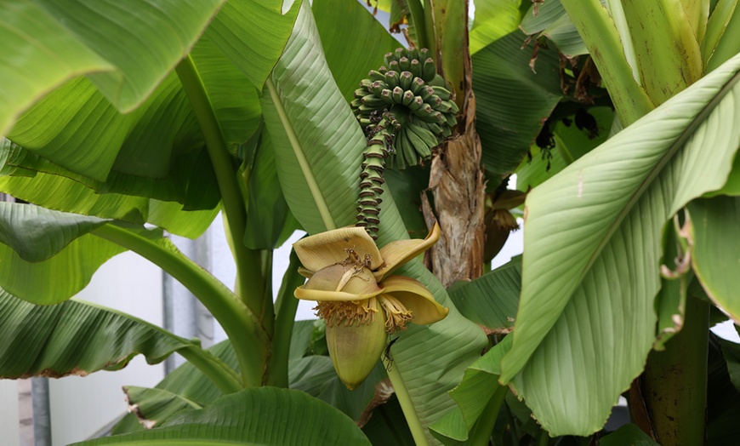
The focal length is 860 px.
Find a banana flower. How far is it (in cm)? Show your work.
Position in the image: (363, 294)
Opposite edges: (351, 228), (372, 369)
Size in the image = sqrt((372 - 351)^2 + (369 - 228)^2) = 143 px
True size: about 28.6 cm
Distance = focal length * true size / size in the image = 860 * 28.6 / 143 = 172.0 cm
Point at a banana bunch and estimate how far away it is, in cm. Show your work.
Position in the image: (407, 105)
Opposite edges: (393, 52), (421, 159)
Size in the image = sqrt((421 - 393)^2 + (159 - 52)^2) = 111 px
True size: about 26.2 cm
Distance = focal length * true size / size in the image = 860 * 26.2 / 111 = 203.0 cm
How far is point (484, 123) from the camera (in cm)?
270.5
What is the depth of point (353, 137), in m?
1.987
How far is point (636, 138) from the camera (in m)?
1.563
